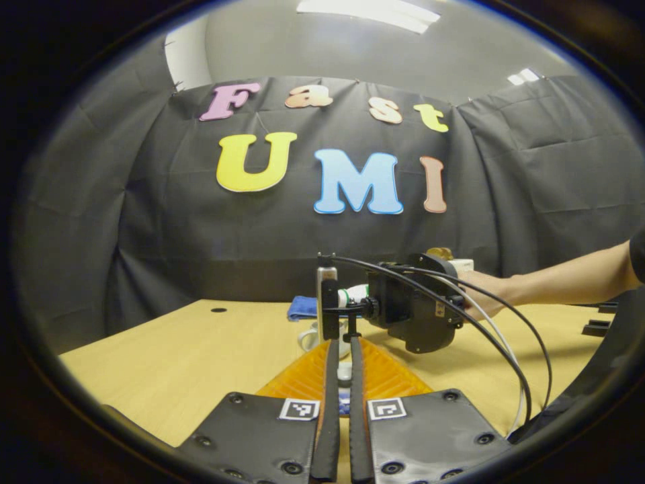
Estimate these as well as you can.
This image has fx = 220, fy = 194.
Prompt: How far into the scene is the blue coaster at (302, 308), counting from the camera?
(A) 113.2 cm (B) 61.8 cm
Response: (B)

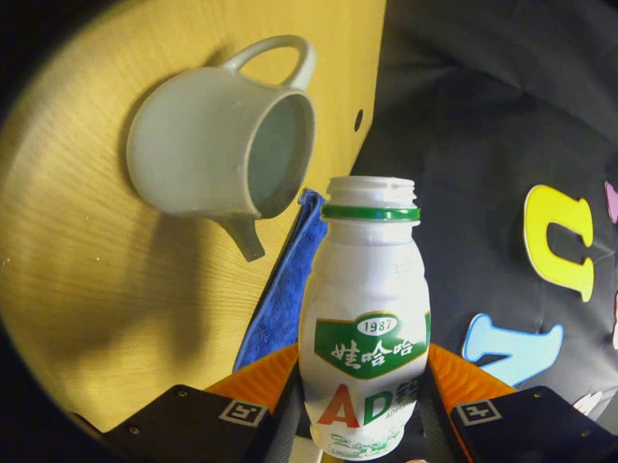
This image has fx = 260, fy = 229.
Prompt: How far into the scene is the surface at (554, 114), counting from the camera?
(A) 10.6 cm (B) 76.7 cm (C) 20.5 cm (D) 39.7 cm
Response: (D)

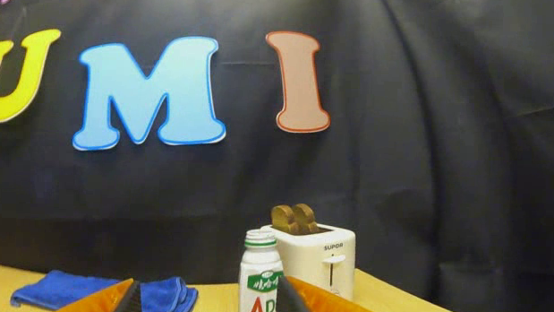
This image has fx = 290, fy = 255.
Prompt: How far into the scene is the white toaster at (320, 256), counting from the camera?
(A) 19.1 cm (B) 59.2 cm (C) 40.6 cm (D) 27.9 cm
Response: (C)

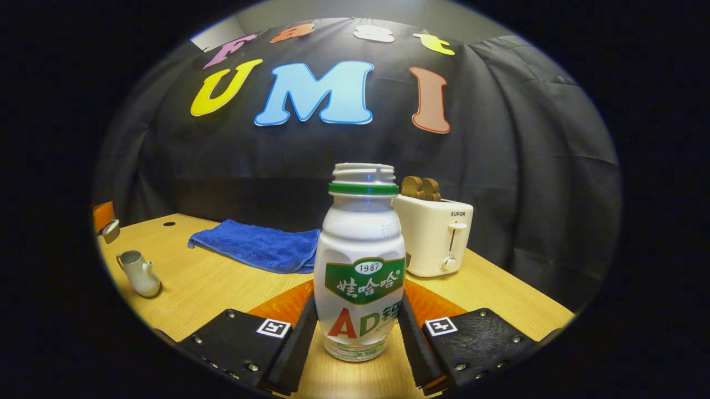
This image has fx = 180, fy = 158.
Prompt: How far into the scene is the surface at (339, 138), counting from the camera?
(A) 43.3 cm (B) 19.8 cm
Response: (A)

